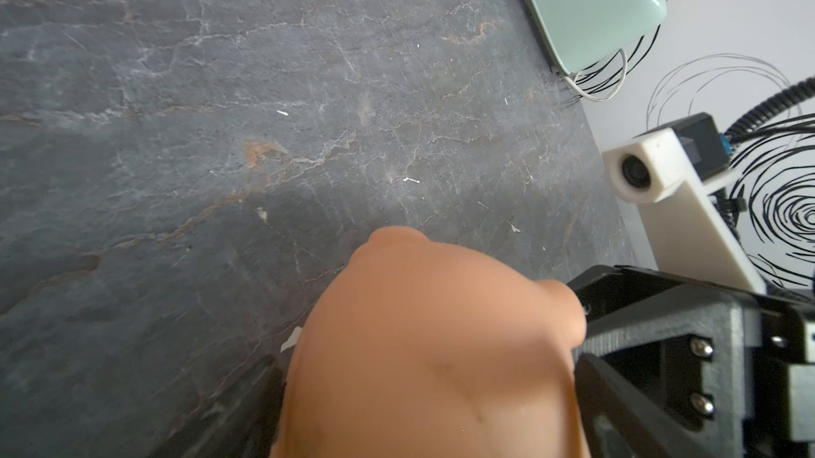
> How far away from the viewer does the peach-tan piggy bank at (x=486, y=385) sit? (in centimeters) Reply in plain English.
In camera coordinates, the peach-tan piggy bank has a depth of 7.9 cm.
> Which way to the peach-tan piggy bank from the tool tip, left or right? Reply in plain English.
To line up with the peach-tan piggy bank, the gripper must shift right.
